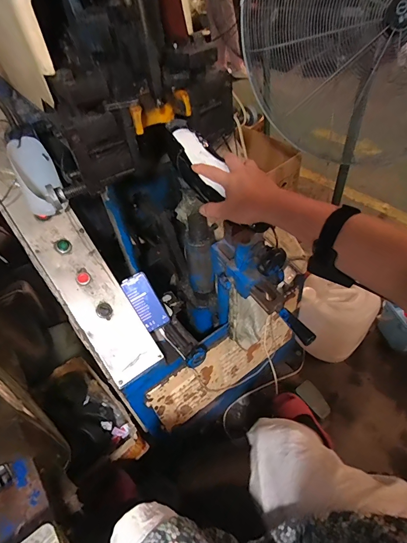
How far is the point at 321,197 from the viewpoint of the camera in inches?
97.74

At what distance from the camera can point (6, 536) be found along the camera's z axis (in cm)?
56.3

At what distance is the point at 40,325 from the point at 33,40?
1123 mm

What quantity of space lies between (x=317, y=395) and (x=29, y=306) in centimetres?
124.0

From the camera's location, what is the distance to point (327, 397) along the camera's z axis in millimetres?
1353

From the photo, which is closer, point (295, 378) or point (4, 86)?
point (4, 86)

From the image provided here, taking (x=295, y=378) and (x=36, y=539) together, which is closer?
(x=36, y=539)

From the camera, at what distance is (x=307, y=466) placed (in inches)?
22.12

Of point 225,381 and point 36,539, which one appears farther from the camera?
point 225,381

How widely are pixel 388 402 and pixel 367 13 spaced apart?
51.98 inches

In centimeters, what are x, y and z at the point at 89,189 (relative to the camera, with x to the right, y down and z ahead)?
(-21.7, -15.5, 65.6)

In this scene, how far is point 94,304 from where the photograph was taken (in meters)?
0.808

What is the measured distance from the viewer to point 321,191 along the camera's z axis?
247.7cm

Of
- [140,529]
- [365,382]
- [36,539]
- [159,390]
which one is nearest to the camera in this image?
[140,529]

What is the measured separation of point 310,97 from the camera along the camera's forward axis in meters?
1.454

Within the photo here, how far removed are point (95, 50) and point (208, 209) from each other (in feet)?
1.301

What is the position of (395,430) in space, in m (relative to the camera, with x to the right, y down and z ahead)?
(0.763, 0.631, 1.254)

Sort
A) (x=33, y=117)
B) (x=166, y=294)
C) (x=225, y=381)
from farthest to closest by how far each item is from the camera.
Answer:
(x=225, y=381), (x=166, y=294), (x=33, y=117)

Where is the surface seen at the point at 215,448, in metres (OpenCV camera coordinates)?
(0.049, 0.670, 1.231)

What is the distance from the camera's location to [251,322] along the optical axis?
935 millimetres

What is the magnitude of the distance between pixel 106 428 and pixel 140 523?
2.081 ft

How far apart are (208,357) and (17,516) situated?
54.2 centimetres

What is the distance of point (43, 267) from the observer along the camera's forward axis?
79.4cm
